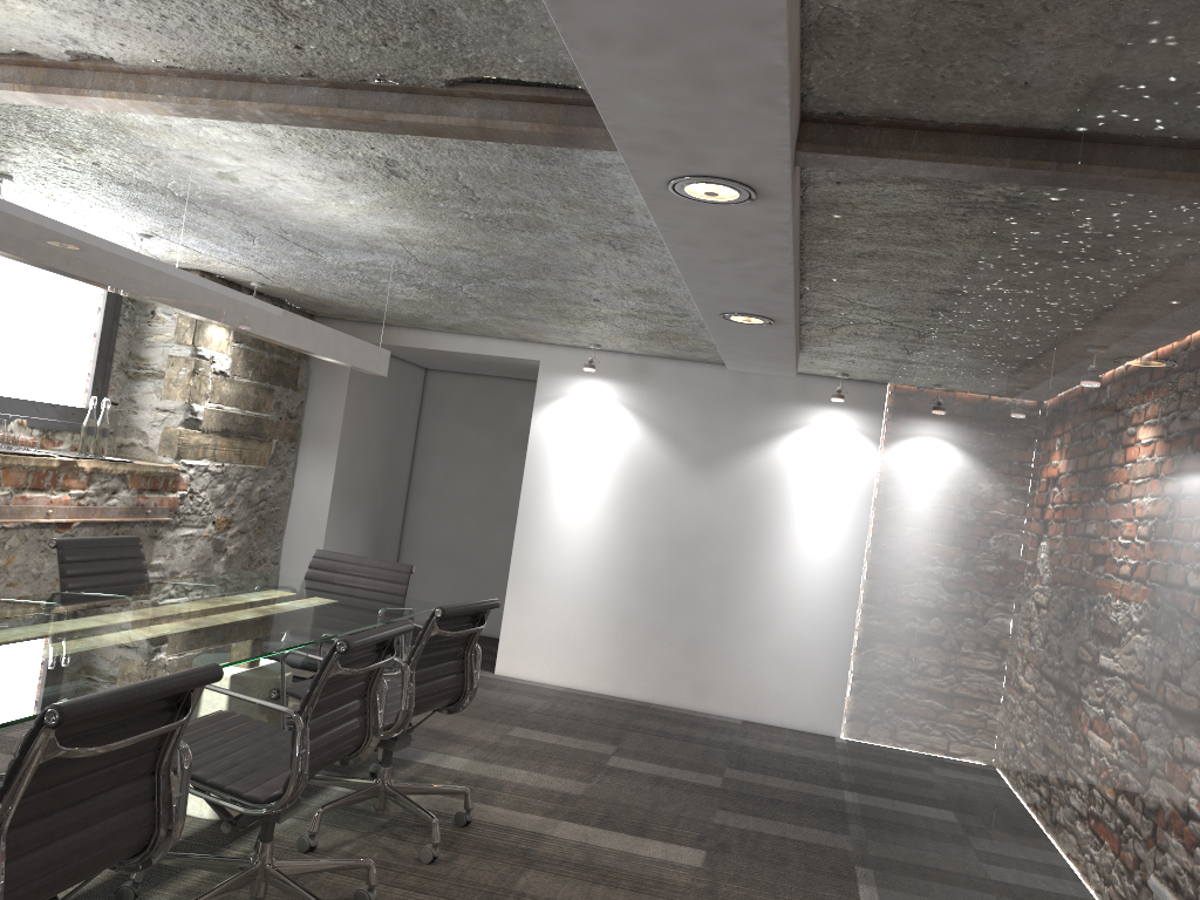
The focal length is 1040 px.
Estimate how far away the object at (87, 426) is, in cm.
504.7
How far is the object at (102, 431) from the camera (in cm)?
513.8
